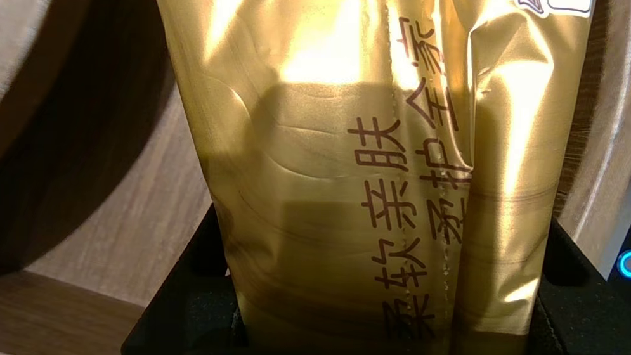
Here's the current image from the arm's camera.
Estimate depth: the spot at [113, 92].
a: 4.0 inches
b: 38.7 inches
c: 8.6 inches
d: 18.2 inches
c: 8.6 inches
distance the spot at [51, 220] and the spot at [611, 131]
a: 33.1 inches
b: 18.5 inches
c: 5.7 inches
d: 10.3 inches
d: 10.3 inches
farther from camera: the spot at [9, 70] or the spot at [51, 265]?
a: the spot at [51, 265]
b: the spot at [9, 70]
a: the spot at [51, 265]
